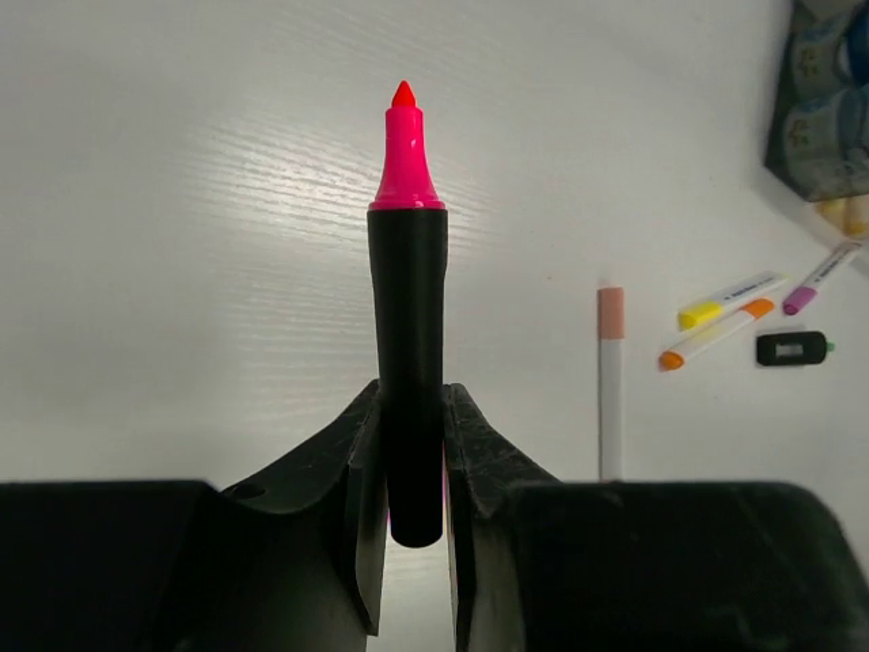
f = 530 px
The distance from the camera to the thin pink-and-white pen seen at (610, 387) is 31.0 centimetres.
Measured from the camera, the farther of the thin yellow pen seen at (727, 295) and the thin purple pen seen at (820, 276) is the thin purple pen.
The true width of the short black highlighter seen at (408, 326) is 1.4 centimetres.
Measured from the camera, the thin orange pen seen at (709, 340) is 35.3 centimetres away.
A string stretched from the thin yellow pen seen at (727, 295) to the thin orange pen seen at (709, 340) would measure 4.2 centimetres.
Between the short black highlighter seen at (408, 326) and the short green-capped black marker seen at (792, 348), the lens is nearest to the short black highlighter.
